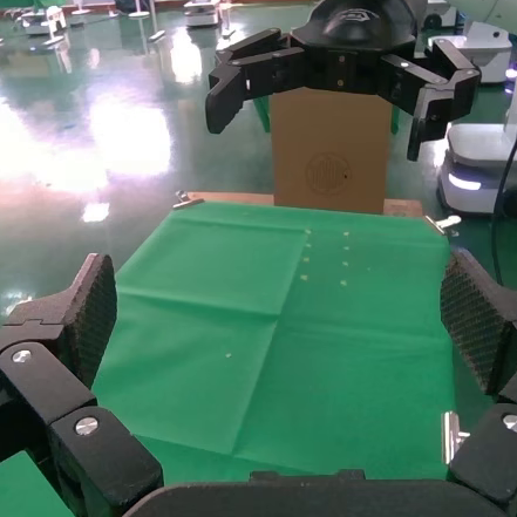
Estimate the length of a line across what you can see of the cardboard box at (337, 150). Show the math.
True size ~ 38.4 cm
Endpoints: (272, 145), (388, 155)
Size in the image = sqrt((388 - 272)**2 + (155 - 145)**2) = 116 px
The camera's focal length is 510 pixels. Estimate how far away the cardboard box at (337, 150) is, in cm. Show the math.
Distance = focal length * true size / size in the image = 510 * 38.4 / 116 = 168.8 cm
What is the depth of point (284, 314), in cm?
80.4
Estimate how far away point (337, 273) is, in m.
0.892
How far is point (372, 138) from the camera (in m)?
1.642
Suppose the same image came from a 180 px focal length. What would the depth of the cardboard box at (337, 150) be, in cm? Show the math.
Distance = focal length * true size / size in the image = 180 * 38.4 / 116 = 59.6 cm
